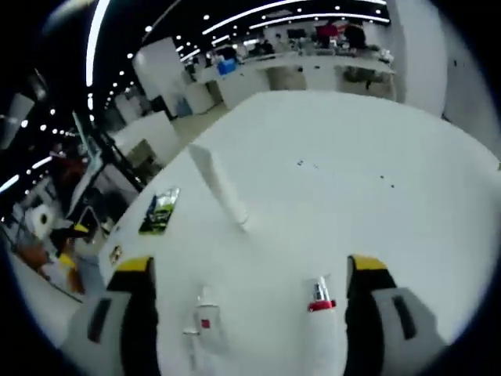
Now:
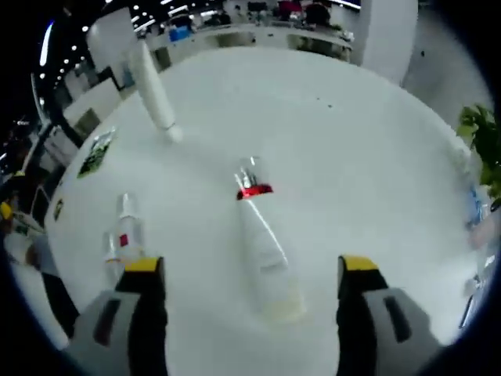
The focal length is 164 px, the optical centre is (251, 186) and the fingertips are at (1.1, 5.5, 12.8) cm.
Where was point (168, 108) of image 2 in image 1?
[240, 207]
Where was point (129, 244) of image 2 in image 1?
[211, 327]
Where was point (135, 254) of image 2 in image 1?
[217, 335]
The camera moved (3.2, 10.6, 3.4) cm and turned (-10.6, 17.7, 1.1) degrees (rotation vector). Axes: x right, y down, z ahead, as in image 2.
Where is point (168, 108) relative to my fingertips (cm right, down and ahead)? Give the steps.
Same point in image 1: (240, 207)
Lens distortion: too large to triangulate
Estimated depth ≈ 20.5 cm
Right of the camera ≈ -12.5 cm
Down from the camera ≈ -11.7 cm
From the fingertips = (right, down, depth) - fingertips = (-12.5, -11.7, 20.5) - (1.1, 5.5, 12.8) = (-13.6, -17.2, 7.7) cm
Between the fingers? no
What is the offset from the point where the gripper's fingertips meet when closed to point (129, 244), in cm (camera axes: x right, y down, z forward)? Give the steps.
Same point in image 1: (211, 327)
Lens distortion: too large to triangulate
Estimated depth ≈ 13.7 cm
Right of the camera ≈ -13.6 cm
Down from the camera ≈ 6.5 cm
From the fingertips = (right, down, depth) - fingertips = (-13.6, 6.5, 13.7) - (1.1, 5.5, 12.8) = (-14.7, 1.0, 0.9) cm
Between the fingers? no
